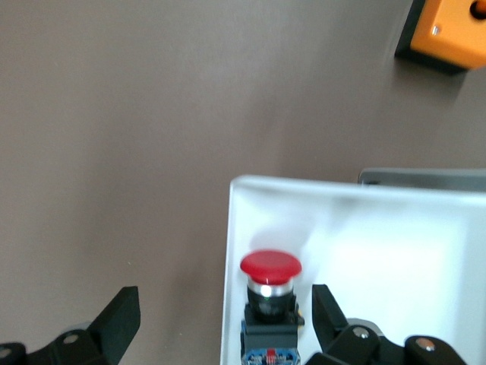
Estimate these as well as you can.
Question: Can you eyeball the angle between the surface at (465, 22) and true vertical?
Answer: 89 deg

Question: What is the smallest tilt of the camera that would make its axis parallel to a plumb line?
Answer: 6 deg

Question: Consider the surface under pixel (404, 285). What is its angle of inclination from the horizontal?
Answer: 3 deg

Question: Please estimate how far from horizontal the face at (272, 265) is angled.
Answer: 81 deg

